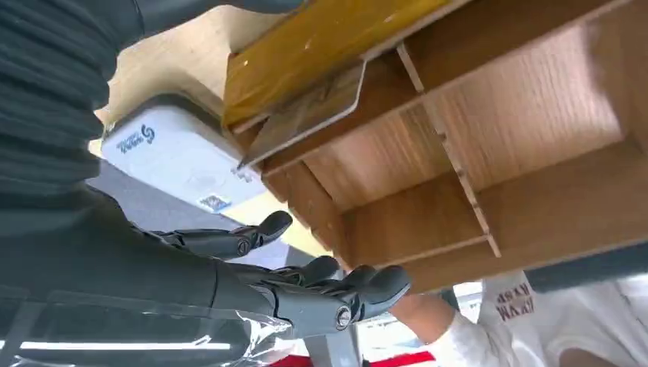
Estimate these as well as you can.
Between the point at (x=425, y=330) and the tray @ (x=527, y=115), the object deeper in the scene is the point at (x=425, y=330).
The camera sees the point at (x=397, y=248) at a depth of 0.238 m.
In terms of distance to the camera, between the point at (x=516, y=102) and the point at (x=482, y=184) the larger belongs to the point at (x=482, y=184).
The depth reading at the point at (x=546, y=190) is 0.226 m.
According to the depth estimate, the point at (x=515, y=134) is 0.222 m from the camera.
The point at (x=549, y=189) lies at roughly 0.225 m from the camera.
